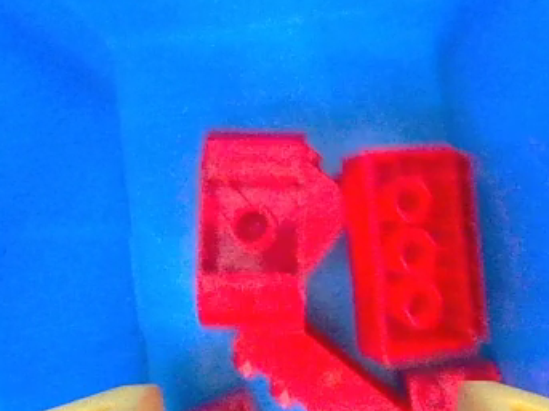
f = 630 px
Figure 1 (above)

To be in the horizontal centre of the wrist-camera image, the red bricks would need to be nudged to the left.
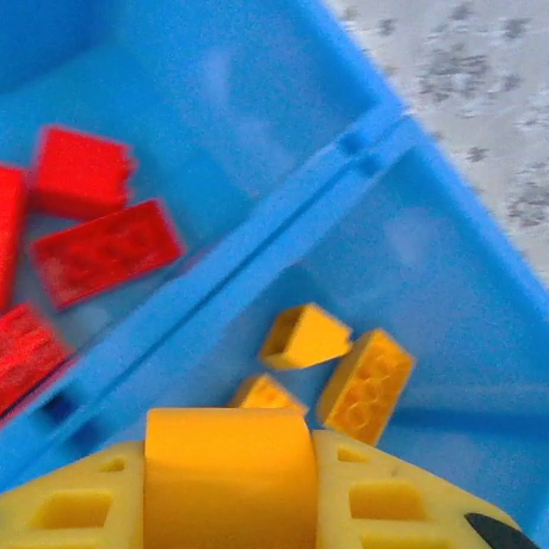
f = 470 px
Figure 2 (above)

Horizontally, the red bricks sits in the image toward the left.
